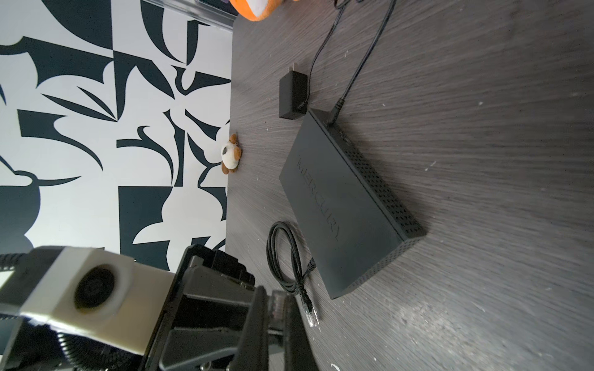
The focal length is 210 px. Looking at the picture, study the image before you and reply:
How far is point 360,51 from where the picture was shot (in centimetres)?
20.1

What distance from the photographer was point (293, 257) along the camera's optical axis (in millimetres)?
285

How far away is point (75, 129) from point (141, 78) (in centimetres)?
20.2

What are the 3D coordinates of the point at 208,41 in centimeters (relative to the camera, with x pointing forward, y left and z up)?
(62.8, 23.3, 41.5)

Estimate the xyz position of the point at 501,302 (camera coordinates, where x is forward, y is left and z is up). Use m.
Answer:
(0.116, -0.121, -0.060)

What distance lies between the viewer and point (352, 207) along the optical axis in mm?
177

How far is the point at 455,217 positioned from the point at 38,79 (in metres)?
0.807

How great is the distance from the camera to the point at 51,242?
53.9 centimetres

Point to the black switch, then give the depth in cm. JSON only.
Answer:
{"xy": [347, 209], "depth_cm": 18.3}

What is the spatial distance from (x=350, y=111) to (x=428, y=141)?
85mm

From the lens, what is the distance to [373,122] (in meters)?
0.189

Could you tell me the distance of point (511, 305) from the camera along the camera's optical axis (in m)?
0.113

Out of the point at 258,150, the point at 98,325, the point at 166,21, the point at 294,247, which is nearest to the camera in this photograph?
the point at 98,325

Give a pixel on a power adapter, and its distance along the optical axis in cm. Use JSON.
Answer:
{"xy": [293, 95], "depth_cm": 26.8}

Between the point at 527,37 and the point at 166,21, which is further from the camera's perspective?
the point at 166,21

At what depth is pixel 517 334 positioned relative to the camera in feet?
0.363

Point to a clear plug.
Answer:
(310,313)

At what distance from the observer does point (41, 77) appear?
0.482 meters

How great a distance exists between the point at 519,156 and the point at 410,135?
6.2 cm

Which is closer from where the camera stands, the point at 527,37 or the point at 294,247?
the point at 527,37
